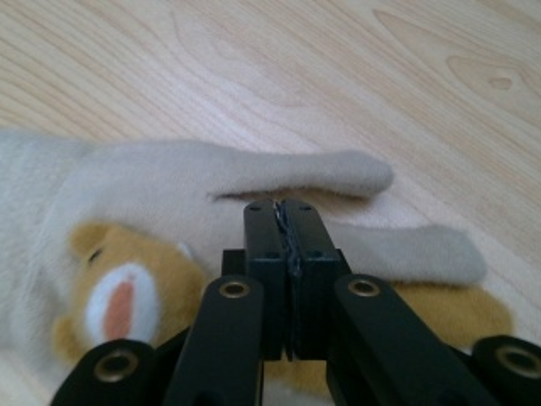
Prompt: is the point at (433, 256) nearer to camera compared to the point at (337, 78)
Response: yes

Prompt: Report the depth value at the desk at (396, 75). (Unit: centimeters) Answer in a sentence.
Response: It's 16.2 centimeters away.

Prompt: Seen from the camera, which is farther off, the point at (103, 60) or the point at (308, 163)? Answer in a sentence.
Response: It's the point at (103, 60).

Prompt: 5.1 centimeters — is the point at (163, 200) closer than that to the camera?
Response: no

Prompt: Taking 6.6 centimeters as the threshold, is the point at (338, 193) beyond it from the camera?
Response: yes

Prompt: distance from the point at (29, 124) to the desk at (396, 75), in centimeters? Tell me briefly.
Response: Around 15.8 centimeters.

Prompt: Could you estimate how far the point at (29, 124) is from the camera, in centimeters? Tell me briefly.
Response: Around 14.7 centimeters.

